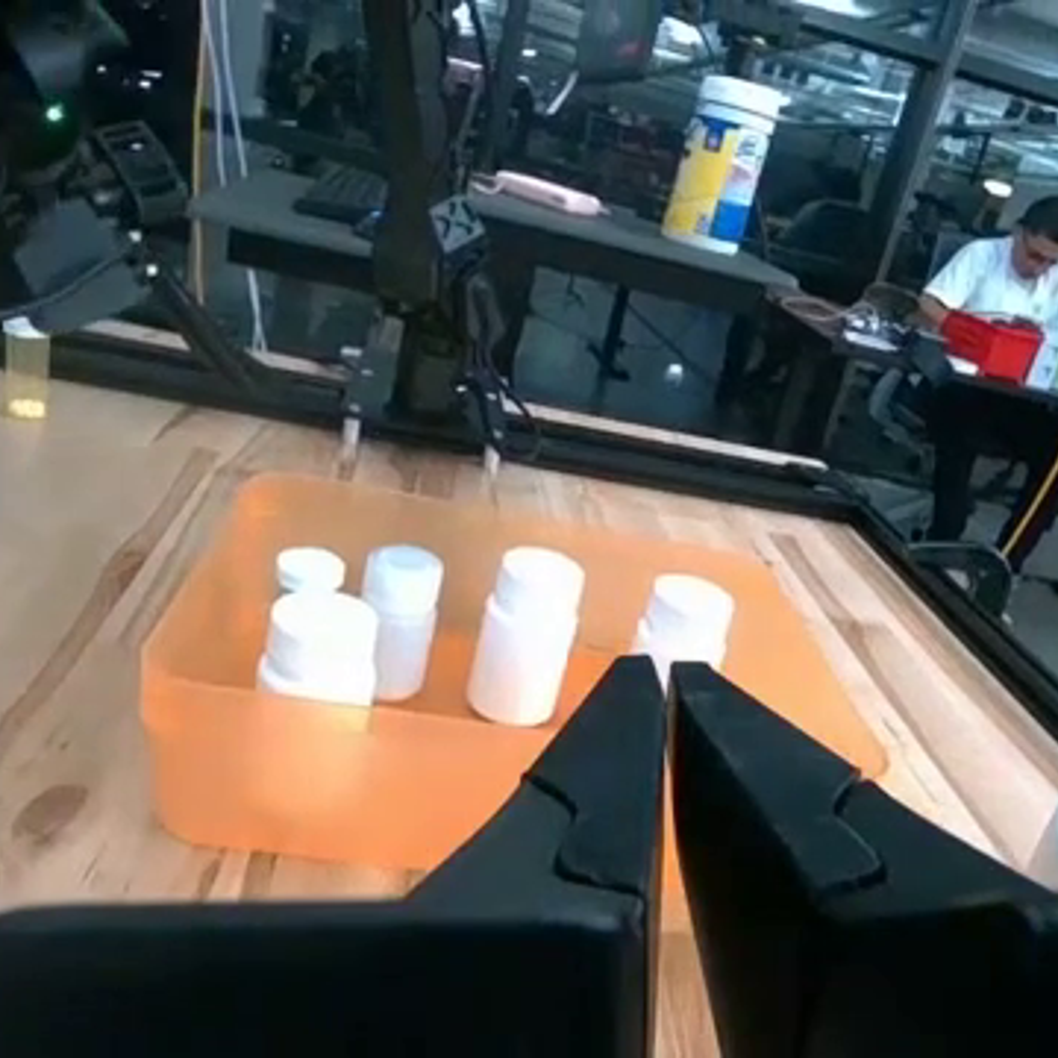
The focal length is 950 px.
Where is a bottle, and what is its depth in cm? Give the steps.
Pixel: (530, 615)
Endpoints: (483, 626), (572, 648)
Apparent size = √((572 - 483)² + (648 - 626)²) = 92 px
True size ≈ 3.9 cm
Distance from the camera = focal length × true size / apparent size = 950 × 3.9 / 92 = 40.3 cm
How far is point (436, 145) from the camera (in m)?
0.615
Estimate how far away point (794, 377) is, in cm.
290.3
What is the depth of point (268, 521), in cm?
44.5
